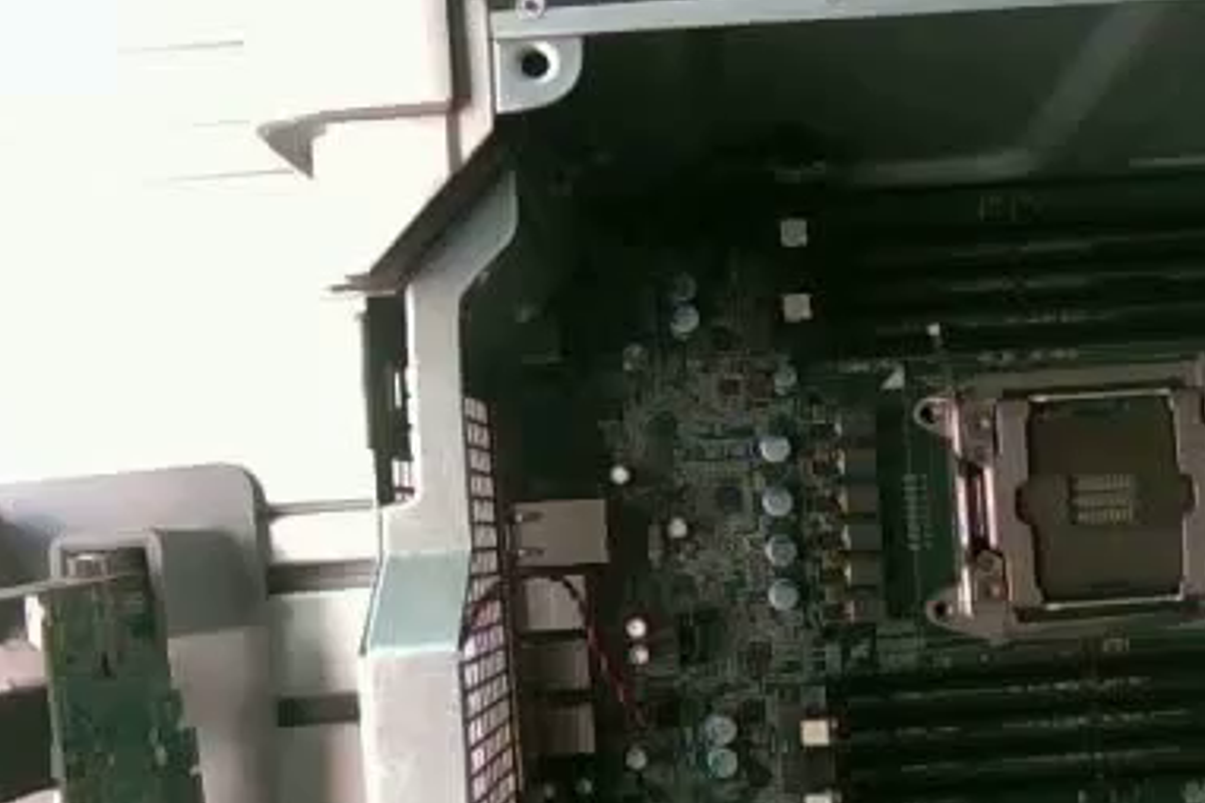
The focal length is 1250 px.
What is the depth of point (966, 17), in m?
0.241
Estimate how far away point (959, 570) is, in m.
0.353
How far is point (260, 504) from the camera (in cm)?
37.1
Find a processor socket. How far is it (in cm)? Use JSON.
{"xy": [1102, 475], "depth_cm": 35.3}
